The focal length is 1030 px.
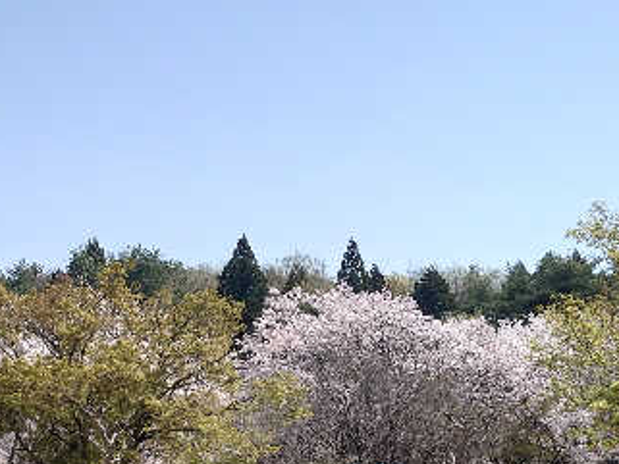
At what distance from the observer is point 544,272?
65.7 m

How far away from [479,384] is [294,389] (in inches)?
667

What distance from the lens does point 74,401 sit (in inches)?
852

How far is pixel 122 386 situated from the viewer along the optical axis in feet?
71.9

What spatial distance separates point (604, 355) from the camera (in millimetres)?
12462

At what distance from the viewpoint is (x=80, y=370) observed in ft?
70.2

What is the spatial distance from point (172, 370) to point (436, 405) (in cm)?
1596

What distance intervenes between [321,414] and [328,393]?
82cm

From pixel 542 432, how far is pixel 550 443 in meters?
0.98

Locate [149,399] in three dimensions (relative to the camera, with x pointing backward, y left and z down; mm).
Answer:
(-22320, 3525, 3701)

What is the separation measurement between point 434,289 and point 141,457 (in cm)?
4591

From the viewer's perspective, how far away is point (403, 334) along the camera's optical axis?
128 ft

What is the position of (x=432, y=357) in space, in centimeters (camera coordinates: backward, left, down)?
(-3892, -461, 476)

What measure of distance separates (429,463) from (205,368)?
1571 cm

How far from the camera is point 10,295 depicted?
85.6 feet

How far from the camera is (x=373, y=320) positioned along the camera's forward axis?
39.1 m

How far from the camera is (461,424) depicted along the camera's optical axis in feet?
120

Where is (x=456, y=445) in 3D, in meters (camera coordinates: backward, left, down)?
(-37.53, -5.34, 7.84)
